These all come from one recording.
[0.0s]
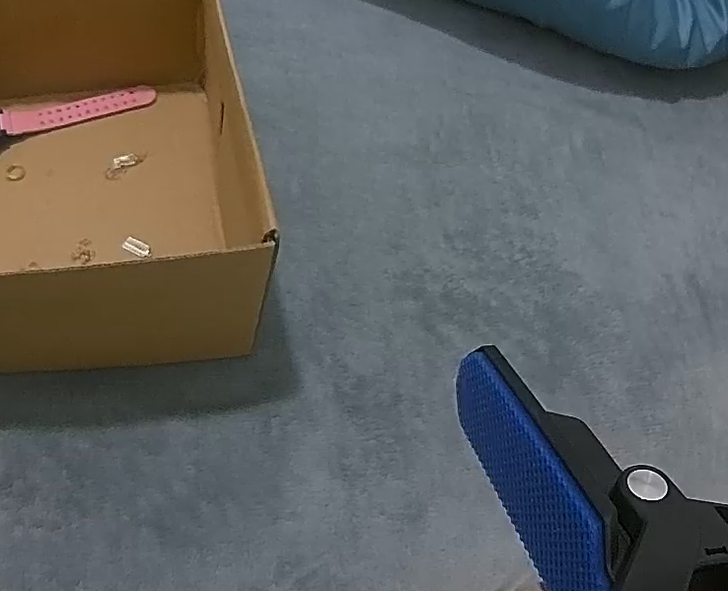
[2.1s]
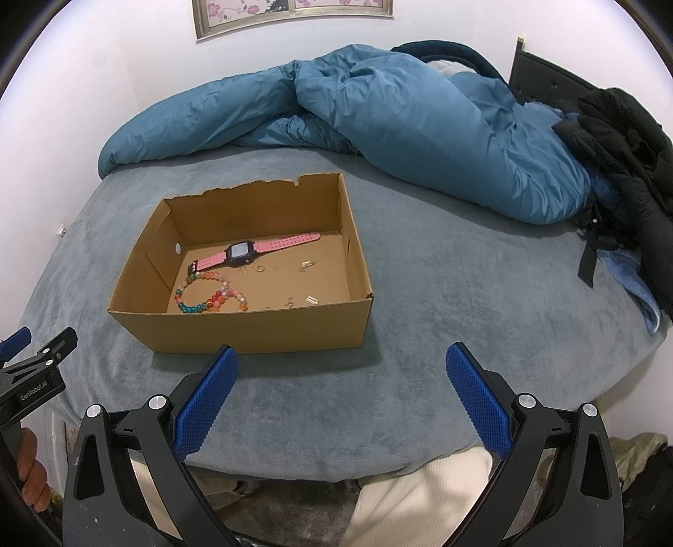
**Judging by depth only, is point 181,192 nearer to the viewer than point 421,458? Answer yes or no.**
No

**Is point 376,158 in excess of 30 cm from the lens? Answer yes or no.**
Yes

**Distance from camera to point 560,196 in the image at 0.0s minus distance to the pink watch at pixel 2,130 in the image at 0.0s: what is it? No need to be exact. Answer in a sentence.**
Relative to the pink watch at pixel 2,130 in the image at 0.0s, point 560,196 in the image at 0.0s is further back by 9 cm.

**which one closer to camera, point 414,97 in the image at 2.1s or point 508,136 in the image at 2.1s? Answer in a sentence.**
Between point 414,97 in the image at 2.1s and point 508,136 in the image at 2.1s, the one that comes first in depth is point 414,97 in the image at 2.1s.

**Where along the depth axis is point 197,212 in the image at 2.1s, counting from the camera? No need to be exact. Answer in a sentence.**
The estimated depth of point 197,212 in the image at 2.1s from the camera is 36 cm.

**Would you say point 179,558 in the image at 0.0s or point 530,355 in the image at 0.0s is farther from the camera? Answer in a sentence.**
Of point 179,558 in the image at 0.0s and point 530,355 in the image at 0.0s, the camera is farther from point 530,355 in the image at 0.0s.

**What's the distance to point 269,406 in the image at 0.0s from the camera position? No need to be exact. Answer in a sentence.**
From where the picture was taken, point 269,406 in the image at 0.0s is about 30 cm away.

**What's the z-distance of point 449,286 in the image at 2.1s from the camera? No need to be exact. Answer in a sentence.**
The depth of point 449,286 in the image at 2.1s is 37 cm.

